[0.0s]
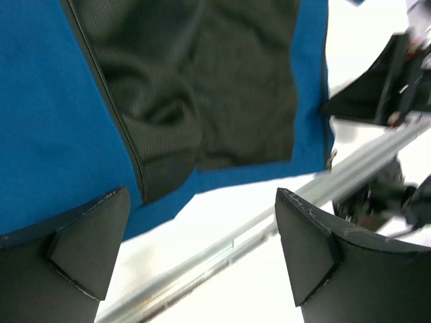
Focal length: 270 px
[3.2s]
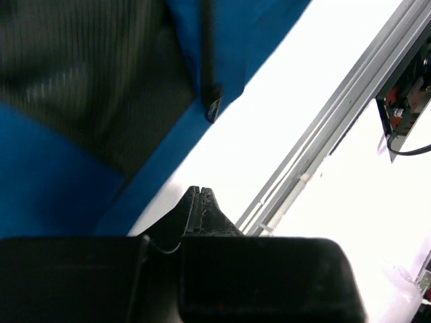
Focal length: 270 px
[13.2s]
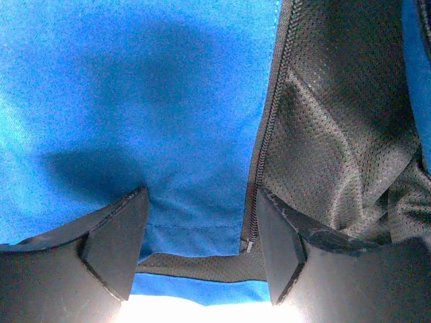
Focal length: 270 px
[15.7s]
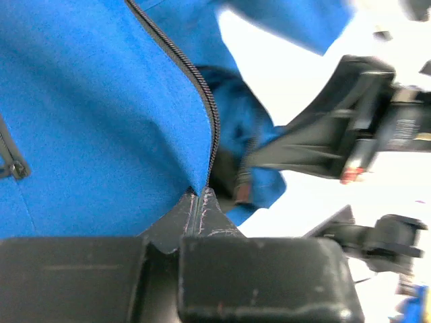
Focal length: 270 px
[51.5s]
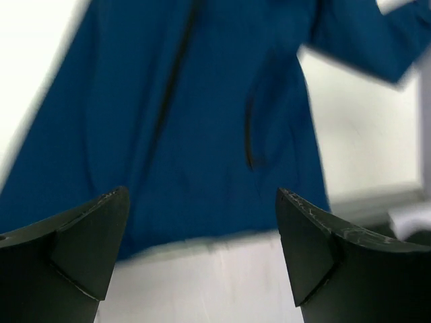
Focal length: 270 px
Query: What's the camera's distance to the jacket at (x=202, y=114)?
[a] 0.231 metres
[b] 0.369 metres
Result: b
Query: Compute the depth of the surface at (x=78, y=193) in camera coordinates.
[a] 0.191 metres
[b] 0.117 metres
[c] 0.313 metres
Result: c
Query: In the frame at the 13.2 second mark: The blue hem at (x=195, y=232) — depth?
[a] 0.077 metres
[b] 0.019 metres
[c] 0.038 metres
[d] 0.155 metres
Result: d
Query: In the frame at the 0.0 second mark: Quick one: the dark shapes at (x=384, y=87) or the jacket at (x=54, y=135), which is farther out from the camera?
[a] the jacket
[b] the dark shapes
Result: b
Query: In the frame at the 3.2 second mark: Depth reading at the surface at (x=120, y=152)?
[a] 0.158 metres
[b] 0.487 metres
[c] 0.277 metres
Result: a
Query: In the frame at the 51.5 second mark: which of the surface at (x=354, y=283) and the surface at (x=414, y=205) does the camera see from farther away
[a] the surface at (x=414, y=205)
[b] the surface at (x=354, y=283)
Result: a
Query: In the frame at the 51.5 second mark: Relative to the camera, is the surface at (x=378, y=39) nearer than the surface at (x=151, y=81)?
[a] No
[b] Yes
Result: a
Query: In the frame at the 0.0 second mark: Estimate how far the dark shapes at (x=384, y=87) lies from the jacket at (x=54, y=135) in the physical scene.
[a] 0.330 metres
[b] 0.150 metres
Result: a
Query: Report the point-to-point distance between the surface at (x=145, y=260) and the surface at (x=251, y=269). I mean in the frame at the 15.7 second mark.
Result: 0.018 metres.
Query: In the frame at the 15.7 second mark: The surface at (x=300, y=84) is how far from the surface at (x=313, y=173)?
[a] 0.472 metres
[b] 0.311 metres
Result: b
